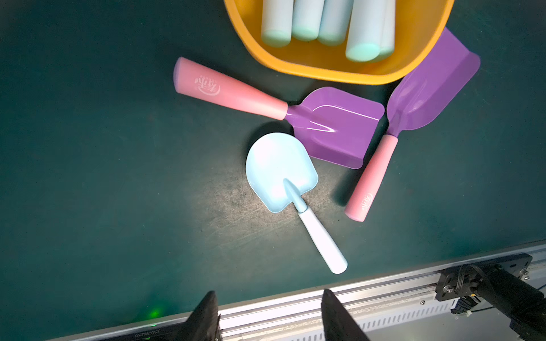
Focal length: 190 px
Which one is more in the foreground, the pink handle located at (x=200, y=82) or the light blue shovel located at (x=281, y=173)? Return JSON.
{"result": "pink handle"}
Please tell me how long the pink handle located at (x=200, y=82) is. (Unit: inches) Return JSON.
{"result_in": 4}
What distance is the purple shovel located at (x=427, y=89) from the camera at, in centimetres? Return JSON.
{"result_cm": 22}
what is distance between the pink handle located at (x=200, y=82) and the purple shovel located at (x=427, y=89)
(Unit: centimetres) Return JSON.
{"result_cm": 25}
